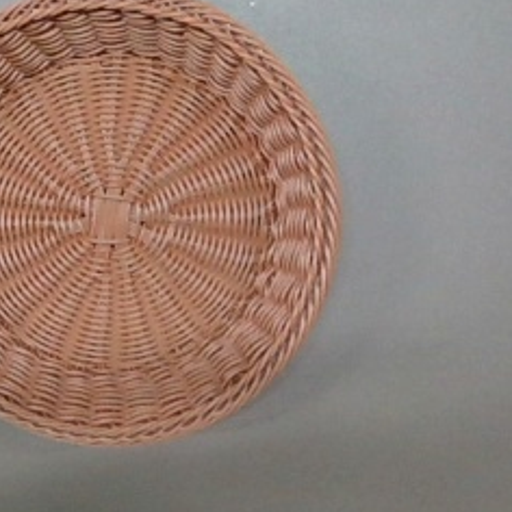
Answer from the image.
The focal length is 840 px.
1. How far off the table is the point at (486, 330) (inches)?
0.0
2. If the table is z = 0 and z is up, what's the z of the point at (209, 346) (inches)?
0.7
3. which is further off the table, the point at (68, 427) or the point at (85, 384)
point at (68, 427)
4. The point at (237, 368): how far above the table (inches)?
1.5
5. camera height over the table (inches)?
23.2
